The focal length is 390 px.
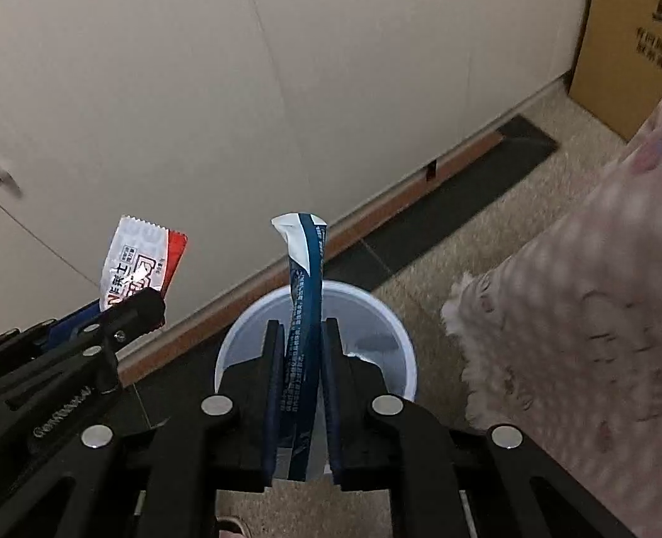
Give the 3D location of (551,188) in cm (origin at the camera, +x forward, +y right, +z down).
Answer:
(81.1, 53.4, -18.0)

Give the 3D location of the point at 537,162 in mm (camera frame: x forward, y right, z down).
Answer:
(850, 523, -255)

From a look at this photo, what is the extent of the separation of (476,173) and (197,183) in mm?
655

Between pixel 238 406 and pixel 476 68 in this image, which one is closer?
pixel 238 406

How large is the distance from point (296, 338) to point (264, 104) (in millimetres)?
418

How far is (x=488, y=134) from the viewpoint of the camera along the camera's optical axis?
90.6 centimetres

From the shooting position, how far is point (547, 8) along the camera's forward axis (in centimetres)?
61.9

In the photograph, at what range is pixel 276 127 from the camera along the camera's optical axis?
505 mm

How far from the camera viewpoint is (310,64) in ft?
1.485

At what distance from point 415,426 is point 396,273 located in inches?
28.30

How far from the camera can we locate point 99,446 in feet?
0.204

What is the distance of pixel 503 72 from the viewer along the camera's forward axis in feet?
2.331

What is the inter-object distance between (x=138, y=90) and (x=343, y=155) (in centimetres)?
36.3

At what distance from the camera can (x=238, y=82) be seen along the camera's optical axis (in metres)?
0.416

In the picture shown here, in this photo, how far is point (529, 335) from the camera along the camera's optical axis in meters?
0.248

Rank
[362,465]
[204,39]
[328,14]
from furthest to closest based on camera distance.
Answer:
[328,14] → [204,39] → [362,465]

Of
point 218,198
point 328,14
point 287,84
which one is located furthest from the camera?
point 218,198

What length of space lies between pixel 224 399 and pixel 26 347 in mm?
136

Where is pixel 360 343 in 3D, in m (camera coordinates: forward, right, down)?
(0.629, 0.049, 0.122)

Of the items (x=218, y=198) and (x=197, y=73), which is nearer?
(x=197, y=73)

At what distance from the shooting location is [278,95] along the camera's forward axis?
18.22 inches

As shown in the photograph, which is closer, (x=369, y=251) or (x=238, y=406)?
(x=238, y=406)

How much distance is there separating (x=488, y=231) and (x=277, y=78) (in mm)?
560
